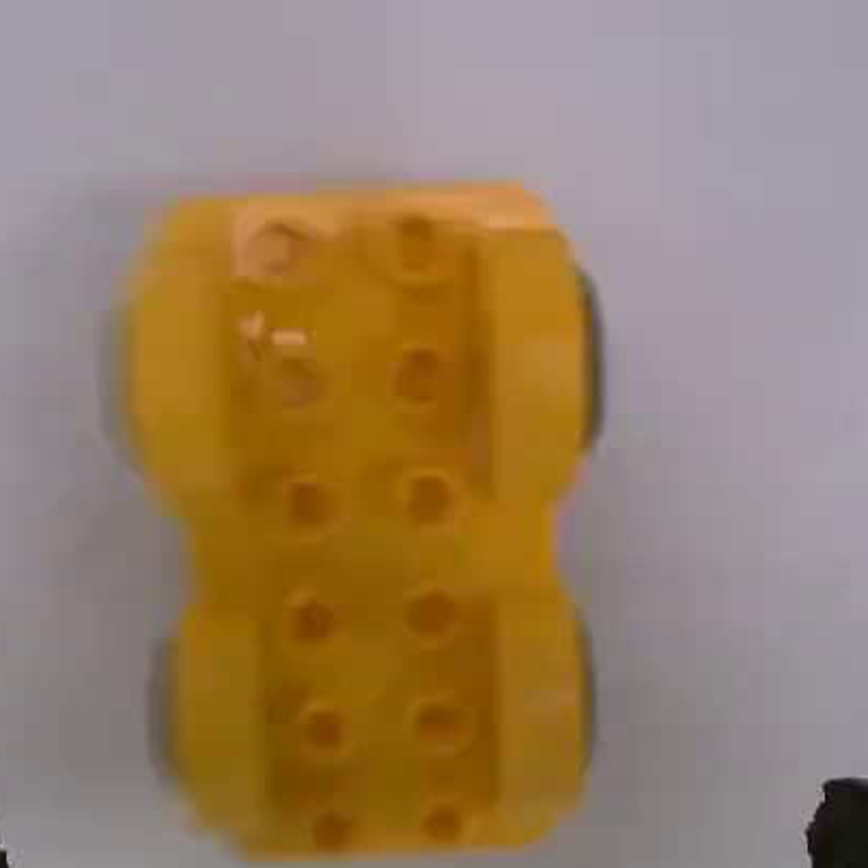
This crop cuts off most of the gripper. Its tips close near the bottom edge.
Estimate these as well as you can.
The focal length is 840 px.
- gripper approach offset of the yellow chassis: 3 centimetres.
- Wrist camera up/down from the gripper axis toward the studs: Up.
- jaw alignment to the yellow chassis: Left: 1 centimetre, then up: 2 centimetres.
